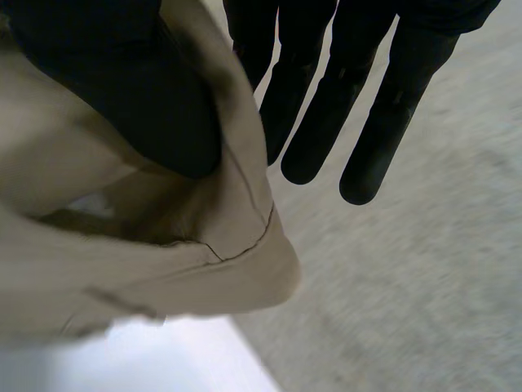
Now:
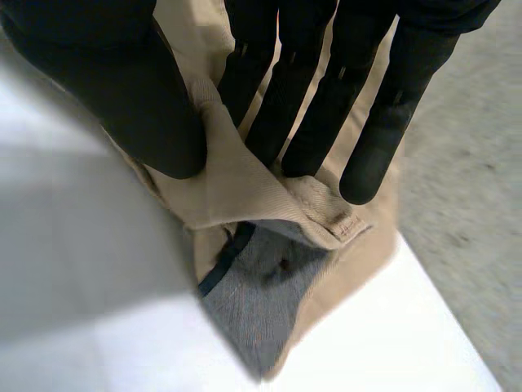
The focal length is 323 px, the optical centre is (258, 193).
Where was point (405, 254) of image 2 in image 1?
[210, 320]
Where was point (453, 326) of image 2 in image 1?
[250, 374]
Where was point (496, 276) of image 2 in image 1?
[283, 325]
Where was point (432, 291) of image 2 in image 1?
[235, 348]
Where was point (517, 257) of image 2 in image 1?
[292, 307]
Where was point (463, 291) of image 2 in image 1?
[265, 342]
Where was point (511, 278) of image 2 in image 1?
[292, 324]
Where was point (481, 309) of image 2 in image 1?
[278, 355]
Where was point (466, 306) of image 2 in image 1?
[269, 354]
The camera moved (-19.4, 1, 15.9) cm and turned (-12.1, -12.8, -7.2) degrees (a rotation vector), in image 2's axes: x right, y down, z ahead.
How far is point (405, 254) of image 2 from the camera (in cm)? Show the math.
Match in image 1: (210, 320)
Lens distortion: small
Corrected for the turn = (210, 320) rotated by (12.1, 12.8, 7.2) degrees = (273, 243)
Parallax in x = 273 - 405 = -132 px
Pixels from centre = 273 - 258 = 15 px
Depth = (focal length × move right - pixels from centre × move ahead) / parallax = (323 × (-19.4) - 15 × 15.9) / (-132) = (-6266.2 - 238.5) / (-132) = -6504.7 / (-132) = 49.3 cm
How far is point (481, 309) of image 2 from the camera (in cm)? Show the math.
Match in image 1: (278, 355)
Lens distortion: small
Corrected for the turn = (278, 355) rotated by (12.1, 12.8, 7.2) degrees = (332, 286)
Parallax in x = 332 - 481 = -149 px
Pixels from centre = 332 - 258 = 74 px
Depth = (focal length × move right - pixels from centre × move ahead) / parallax = (323 × (-19.4) - 74 × 15.9) / (-149) = (-6266.2 - 1176.6) / (-149) = -7442.8 / (-149) = 50.0 cm
